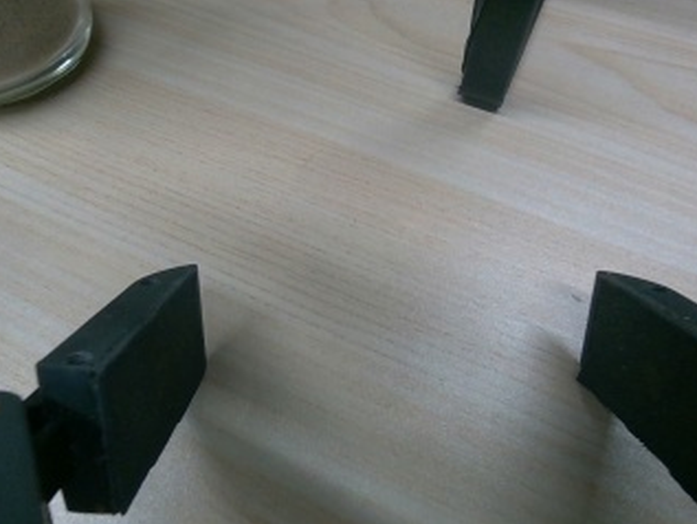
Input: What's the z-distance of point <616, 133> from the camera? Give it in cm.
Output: Roughly 17.8 cm.
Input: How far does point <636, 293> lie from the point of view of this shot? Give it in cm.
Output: Depth: 8.8 cm.
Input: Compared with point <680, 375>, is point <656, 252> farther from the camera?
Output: yes
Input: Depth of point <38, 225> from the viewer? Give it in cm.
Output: The depth is 15.3 cm.
